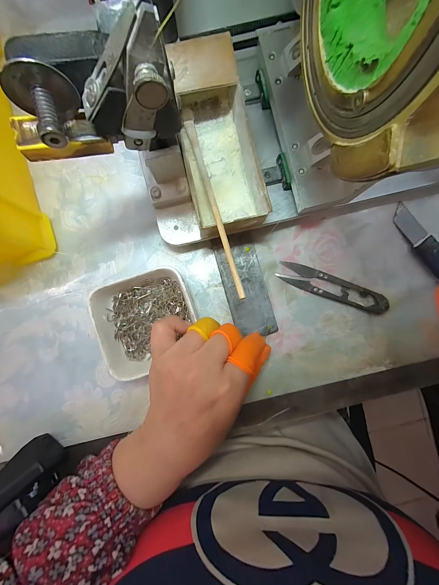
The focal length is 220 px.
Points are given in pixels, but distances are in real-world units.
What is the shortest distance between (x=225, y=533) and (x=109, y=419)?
0.130 m

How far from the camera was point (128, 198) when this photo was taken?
213 mm

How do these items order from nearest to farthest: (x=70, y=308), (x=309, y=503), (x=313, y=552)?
(x=313, y=552) → (x=309, y=503) → (x=70, y=308)

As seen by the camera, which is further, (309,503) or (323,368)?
(323,368)

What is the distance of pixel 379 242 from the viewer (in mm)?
213

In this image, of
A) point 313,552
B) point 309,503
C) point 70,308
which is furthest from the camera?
point 70,308

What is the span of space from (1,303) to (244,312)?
8.95 inches

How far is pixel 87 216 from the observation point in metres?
0.212

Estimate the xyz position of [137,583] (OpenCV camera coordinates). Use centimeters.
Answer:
(-4.9, 17.4, 13.4)

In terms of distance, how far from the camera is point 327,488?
0.183m

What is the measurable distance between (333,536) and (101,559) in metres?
0.148

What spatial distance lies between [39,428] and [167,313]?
6.40 inches

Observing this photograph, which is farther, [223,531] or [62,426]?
[62,426]

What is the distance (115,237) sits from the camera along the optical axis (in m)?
0.213

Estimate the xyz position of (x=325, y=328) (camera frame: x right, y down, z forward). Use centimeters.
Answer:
(10.1, 3.4, 21.2)

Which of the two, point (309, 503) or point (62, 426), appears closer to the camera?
point (309, 503)

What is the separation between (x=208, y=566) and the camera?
0.423 ft

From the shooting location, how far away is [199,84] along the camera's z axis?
6.00 inches

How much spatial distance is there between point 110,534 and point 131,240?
0.219 meters

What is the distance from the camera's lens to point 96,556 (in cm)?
13.9

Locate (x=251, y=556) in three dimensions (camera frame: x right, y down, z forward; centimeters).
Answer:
(1.9, 15.5, 13.1)

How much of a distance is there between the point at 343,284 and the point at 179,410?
176 mm

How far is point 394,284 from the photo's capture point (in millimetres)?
211
